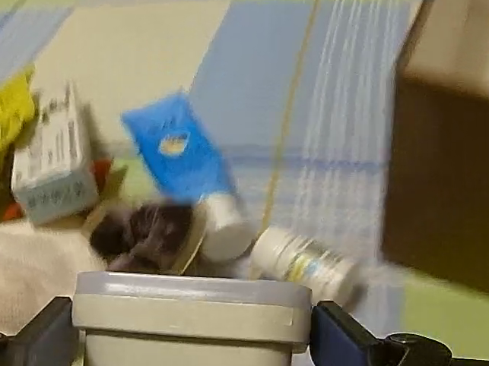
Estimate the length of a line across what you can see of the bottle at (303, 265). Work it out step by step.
Real size ≈ 5.2 cm
Endpoints: (256, 242), (353, 291)
Size in the image = √((353 − 256)² + (291 − 242)²) = 109 px
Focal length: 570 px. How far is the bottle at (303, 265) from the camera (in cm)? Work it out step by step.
Depth = focal length × real size / size in the image = 570 × 5.2 / 109 = 27.2 cm
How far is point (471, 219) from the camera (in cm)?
22.0
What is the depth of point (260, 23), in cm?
43.3
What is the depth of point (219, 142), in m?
0.355
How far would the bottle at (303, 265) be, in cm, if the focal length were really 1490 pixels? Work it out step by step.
Depth = focal length × real size / size in the image = 1490 × 5.2 / 109 = 71.1 cm
